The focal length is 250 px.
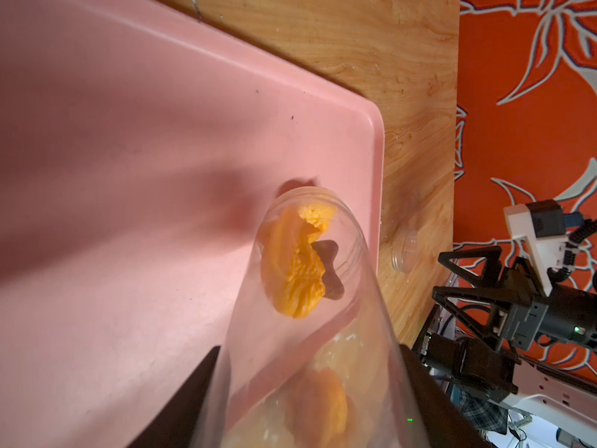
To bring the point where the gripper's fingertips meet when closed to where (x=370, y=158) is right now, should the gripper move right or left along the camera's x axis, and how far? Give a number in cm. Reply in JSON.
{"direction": "right", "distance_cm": 8.0}

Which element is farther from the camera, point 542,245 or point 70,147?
point 542,245

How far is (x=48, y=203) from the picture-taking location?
10.4 cm

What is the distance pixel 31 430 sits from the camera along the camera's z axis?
111 mm

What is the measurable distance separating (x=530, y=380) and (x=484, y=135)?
19.12 inches

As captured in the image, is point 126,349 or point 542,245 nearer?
point 126,349

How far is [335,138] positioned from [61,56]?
0.614 feet

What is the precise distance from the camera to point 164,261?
13.9 centimetres

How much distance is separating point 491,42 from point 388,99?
43.1 centimetres

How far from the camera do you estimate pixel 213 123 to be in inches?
5.85

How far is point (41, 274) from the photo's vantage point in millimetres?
106

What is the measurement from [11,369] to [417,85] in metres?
0.463

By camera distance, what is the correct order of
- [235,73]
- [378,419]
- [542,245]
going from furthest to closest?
[542,245], [235,73], [378,419]

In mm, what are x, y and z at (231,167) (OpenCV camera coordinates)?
(-43, -34, 160)

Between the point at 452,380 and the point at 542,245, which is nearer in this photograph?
the point at 542,245

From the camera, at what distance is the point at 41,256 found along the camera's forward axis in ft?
0.344

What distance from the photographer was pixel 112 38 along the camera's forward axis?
110mm

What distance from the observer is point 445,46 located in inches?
17.18

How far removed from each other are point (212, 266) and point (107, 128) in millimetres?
85

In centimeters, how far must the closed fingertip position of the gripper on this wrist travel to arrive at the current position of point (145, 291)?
9.2

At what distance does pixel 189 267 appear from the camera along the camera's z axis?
150mm

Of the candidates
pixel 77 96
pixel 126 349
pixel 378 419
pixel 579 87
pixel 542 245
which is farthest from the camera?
pixel 579 87

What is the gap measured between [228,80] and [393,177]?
0.257 m

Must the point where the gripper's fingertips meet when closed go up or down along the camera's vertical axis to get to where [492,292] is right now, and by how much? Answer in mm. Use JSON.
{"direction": "down", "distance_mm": 30}

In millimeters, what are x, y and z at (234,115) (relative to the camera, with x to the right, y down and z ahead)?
(-40, -64, 157)

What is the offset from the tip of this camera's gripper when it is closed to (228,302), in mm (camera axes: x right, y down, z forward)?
(-50, 2, 75)

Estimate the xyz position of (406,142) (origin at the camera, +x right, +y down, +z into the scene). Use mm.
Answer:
(159, -112, 361)
